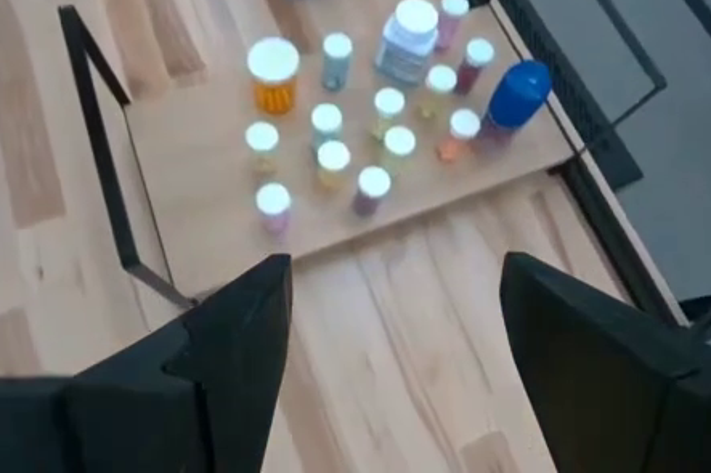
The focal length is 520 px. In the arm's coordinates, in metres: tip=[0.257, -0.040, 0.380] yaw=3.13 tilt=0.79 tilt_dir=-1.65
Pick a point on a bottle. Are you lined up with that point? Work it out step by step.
Bottle: pixel (410, 31)
Spot straight below the gripper: (331, 390)
Error right in the picture ≈ 0.059 m
Error up in the picture ≈ 0.290 m
Picture right, in the arm's axes = (cos(yaw), sin(yaw)) = (cos(3.13), sin(3.13)) = (-1.000, 0.012)
Picture up, in the arm's axes = (-sin(yaw), cos(yaw)) = (-0.012, -1.000)
Move = error right × picture right + error up × picture up = 0.059 × (-1.000, 0.012) + 0.290 × (-0.012, -1.000) = (-0.062, -0.289) m
Goal = tip + move = (0.257, -0.040) + (-0.062, -0.289) = (0.195, -0.329) m
Distance to move = √((-0.062)² + (-0.289)²) = 0.296 m
Lined up (within 0.02 m)? 0.296 ≥ 0.02, so no
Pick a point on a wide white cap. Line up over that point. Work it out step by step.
Wide white cap: pixel (273, 56)
Spot straight below the gripper: (331, 390)
Error right in the picture ≈ -0.061 m
Error up in the picture ≈ 0.264 m
Picture right, in the arm's axes = (cos(yaw), sin(yaw)) = (cos(3.13), sin(3.13)) = (-1.000, 0.012)
Picture up, in the arm's axes = (-sin(yaw), cos(yaw)) = (-0.012, -1.000)
Move = error right × picture right + error up × picture up = -0.061 × (-1.000, 0.012) + 0.264 × (-0.012, -1.000) = (0.058, -0.265) m
Goal = tip + move = (0.257, -0.040) + (0.058, -0.265) = (0.315, -0.305) m
Distance to move = √(0.058² + (-0.265)²) = 0.271 m
Lined up to begin with (within 0.02 m)? 0.271 ≥ 0.02, so no
